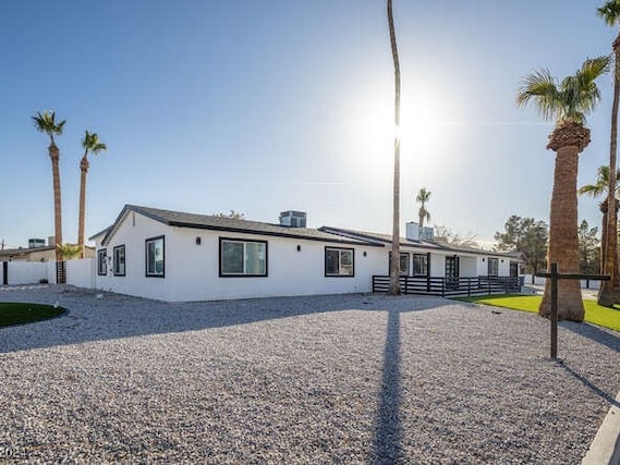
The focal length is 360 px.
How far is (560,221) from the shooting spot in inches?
385

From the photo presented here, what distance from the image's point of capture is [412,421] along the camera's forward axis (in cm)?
317

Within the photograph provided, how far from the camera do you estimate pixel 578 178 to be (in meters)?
9.88

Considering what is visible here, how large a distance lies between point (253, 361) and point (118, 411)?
1980mm

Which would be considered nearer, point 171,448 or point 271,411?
point 171,448

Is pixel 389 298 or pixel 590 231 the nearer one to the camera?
pixel 389 298

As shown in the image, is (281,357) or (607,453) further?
(281,357)

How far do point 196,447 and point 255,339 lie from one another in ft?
12.4

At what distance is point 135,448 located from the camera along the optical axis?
8.60ft

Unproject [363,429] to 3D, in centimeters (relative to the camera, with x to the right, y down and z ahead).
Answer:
(44, 163, 299)

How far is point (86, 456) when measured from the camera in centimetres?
248

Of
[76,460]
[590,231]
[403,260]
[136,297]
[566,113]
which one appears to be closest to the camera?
[76,460]

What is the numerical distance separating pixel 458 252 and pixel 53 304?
20.4 metres

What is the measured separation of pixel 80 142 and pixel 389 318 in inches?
1039

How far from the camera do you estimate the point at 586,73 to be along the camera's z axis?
32.6 ft

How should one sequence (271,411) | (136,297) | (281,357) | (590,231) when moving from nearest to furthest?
(271,411), (281,357), (136,297), (590,231)

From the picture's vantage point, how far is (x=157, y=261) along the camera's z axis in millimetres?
12573

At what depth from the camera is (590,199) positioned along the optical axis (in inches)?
693

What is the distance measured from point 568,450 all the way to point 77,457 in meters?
3.59

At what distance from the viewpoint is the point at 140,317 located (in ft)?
28.6

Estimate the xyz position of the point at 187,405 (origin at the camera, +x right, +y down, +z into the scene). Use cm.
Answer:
(-113, 161, 339)

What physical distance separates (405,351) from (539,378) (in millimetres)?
1831

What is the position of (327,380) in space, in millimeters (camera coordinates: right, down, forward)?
(204, 1726, 4223)
